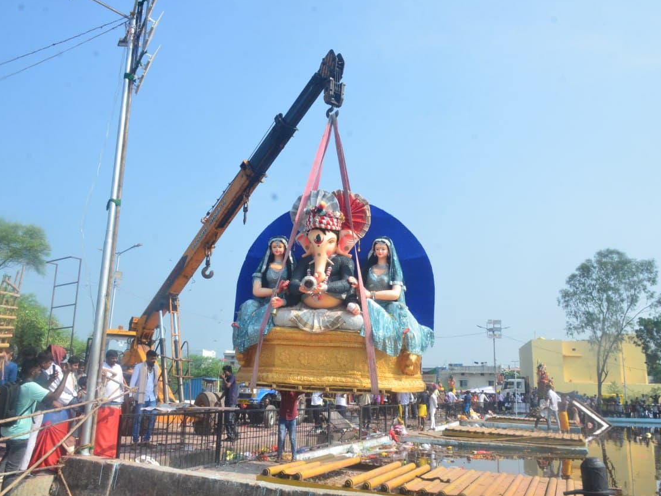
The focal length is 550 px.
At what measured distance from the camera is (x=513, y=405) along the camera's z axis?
31.4 metres

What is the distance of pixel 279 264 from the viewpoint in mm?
8145

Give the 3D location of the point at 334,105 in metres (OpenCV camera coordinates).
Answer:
(0.06, -2.09, 7.97)

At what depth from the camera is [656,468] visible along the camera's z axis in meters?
11.7

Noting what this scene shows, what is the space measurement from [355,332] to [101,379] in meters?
4.03

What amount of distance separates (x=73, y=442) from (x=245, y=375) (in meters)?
2.52

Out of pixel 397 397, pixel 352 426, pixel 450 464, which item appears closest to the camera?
pixel 450 464

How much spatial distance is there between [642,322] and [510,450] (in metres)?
26.4

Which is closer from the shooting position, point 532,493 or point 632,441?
point 532,493

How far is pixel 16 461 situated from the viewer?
6.67m

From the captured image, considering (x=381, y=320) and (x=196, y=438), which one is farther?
(x=196, y=438)

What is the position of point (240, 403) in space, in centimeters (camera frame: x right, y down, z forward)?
(-280, 486, 1710)

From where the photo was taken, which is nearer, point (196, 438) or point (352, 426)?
point (196, 438)

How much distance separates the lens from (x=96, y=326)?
796 centimetres

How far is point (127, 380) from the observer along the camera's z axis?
45.8ft

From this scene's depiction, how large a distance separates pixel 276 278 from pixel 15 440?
12.4ft

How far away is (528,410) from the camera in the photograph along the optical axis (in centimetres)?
3070

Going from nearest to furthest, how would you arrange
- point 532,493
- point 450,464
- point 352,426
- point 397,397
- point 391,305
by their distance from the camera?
point 532,493 < point 391,305 < point 450,464 < point 352,426 < point 397,397

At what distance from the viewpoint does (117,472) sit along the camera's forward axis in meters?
6.64

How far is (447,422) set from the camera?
20159mm

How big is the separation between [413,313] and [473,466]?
4.53 metres

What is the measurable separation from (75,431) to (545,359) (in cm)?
4255

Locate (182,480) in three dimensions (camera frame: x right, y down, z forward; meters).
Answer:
(-1.62, 2.56, 6.05)
